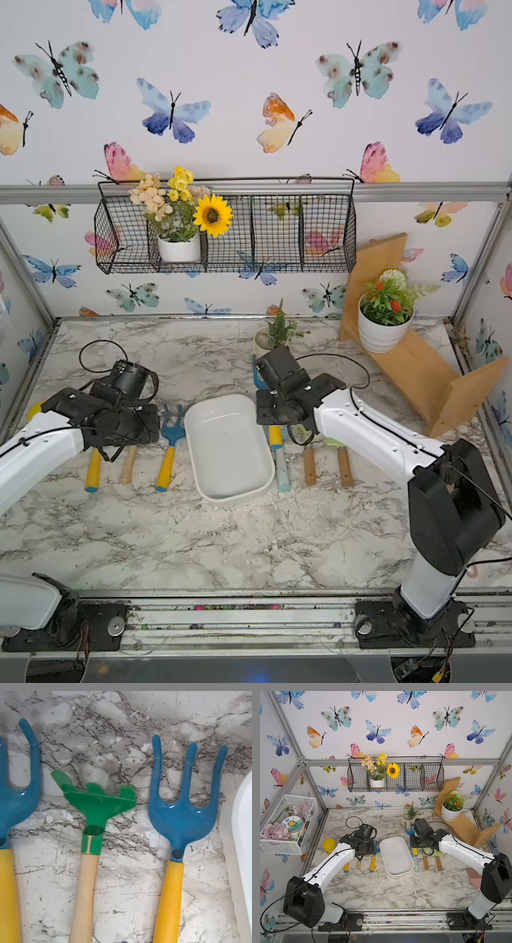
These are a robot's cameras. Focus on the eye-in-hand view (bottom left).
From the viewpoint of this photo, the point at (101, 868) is 230 millimeters away.
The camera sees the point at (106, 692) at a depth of 240 millimeters.
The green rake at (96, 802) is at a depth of 224 millimeters.
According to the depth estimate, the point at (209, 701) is 232 millimeters from the camera.
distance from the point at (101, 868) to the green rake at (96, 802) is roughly 63 millimeters
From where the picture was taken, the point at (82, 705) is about 241 millimeters away.
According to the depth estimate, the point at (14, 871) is 236 millimeters from the camera.
